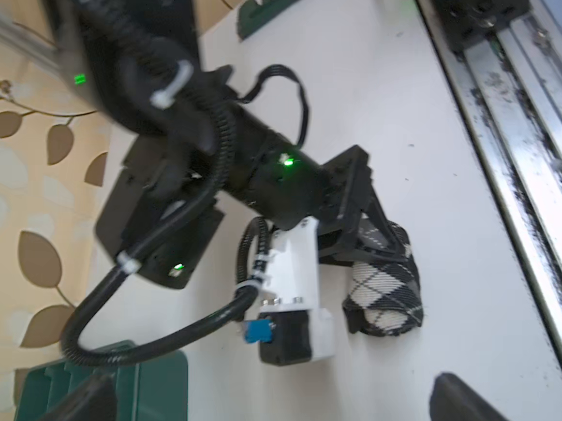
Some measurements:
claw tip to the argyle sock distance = 0.188m.
